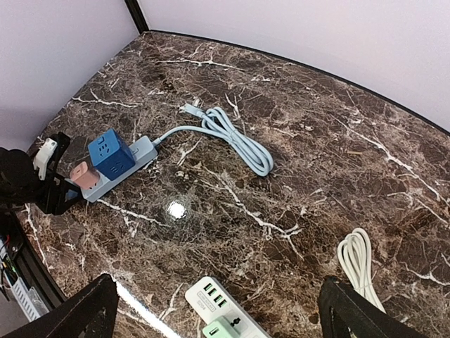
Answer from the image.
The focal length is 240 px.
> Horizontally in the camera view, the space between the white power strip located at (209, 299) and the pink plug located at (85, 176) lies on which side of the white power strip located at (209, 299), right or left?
Left
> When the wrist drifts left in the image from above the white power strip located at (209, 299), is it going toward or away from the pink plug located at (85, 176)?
Toward
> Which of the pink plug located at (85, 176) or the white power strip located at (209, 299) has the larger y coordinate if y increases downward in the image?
The white power strip
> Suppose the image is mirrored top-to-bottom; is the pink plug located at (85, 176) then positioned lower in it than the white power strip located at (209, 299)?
Yes
